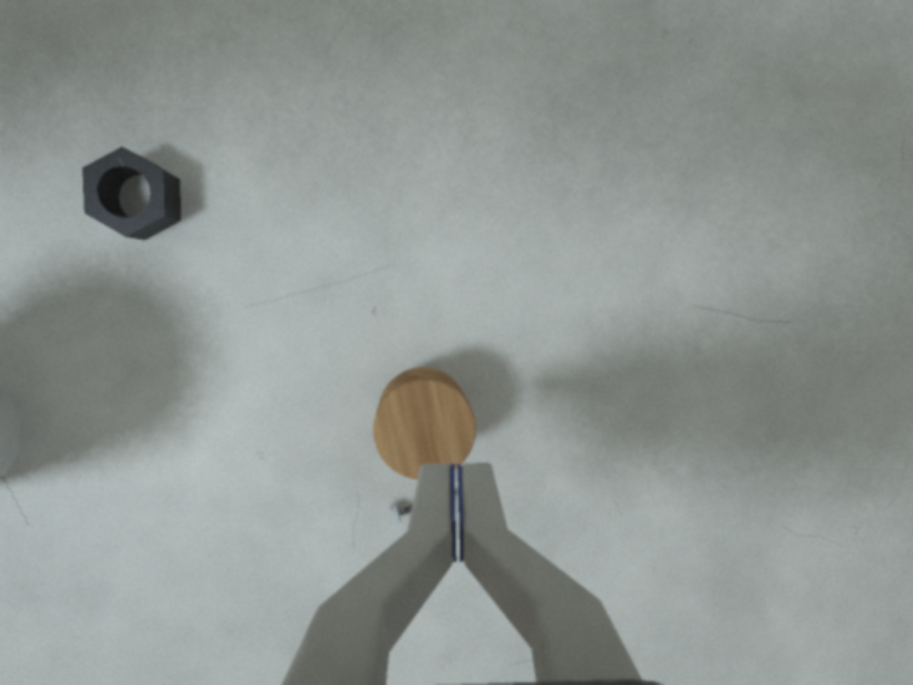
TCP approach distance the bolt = 1.7 inches
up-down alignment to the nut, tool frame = up: 2.8 inches
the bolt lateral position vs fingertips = left: 0.8 inches
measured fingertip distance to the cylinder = 1.4 inches
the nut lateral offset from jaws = left: 4.6 inches
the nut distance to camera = 7.2 inches
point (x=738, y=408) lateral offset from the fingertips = right: 4.6 inches
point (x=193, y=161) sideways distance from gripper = left: 3.7 inches
